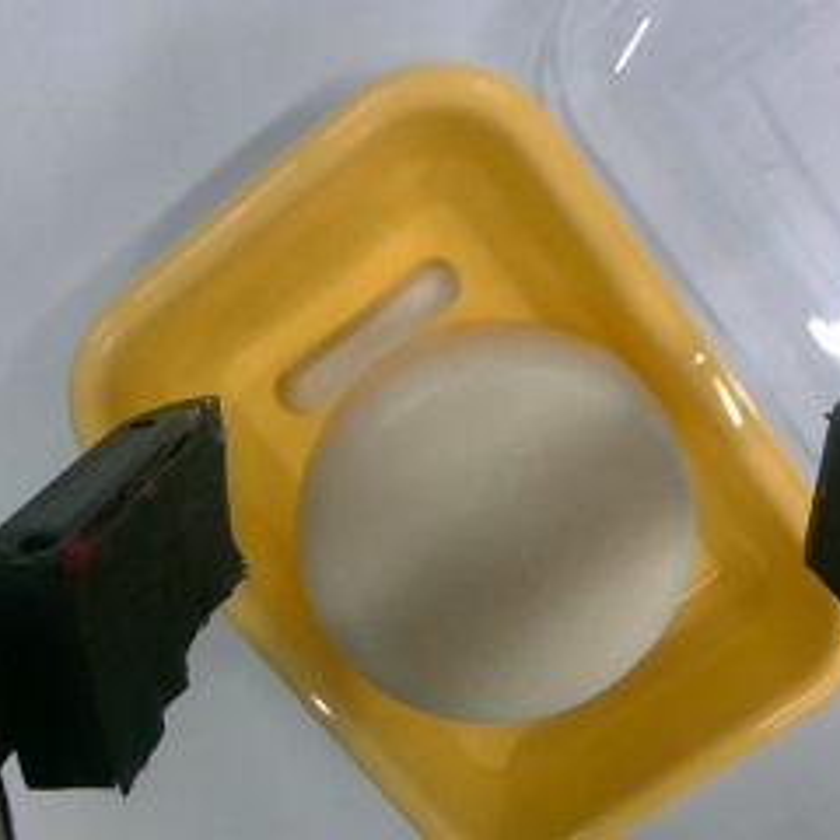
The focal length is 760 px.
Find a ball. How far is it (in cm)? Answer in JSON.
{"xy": [495, 519], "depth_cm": 12.4}
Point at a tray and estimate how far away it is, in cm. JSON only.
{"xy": [236, 351], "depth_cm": 14.6}
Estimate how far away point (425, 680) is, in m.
0.131
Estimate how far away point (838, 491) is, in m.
0.092
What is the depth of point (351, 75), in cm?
14.5
